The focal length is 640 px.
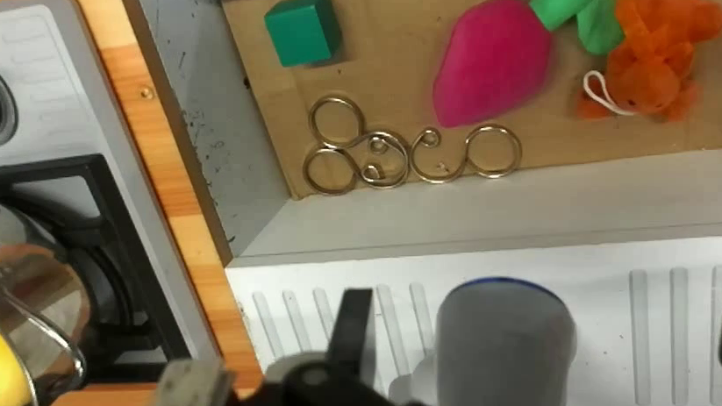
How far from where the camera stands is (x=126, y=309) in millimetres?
385

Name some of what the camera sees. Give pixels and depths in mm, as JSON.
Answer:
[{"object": "orange toy", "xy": [656, 47], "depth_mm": 310}, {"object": "green block", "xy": [303, 29], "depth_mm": 371}, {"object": "pink toy", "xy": [494, 61], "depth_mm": 336}]

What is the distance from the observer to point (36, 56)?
1.108ft

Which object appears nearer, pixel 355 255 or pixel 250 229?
pixel 355 255

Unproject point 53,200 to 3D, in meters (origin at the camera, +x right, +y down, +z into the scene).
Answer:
(-0.165, -0.001, 0.372)

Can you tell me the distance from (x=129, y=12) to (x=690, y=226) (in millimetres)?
290

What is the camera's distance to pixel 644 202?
13.01 inches

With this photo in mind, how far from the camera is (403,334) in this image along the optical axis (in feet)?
1.19

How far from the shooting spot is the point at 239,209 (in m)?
0.41

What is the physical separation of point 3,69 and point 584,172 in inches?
12.48

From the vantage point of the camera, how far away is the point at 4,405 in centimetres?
33.2

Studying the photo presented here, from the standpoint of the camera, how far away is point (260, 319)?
400 millimetres

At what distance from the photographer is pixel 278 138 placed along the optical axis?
0.45 m

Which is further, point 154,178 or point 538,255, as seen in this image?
point 154,178

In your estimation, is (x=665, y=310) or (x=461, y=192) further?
(x=461, y=192)

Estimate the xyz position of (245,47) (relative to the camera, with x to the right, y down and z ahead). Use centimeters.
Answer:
(-7.0, -9.5, 41.6)

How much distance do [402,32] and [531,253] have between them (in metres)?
0.16

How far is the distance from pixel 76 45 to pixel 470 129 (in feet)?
0.72
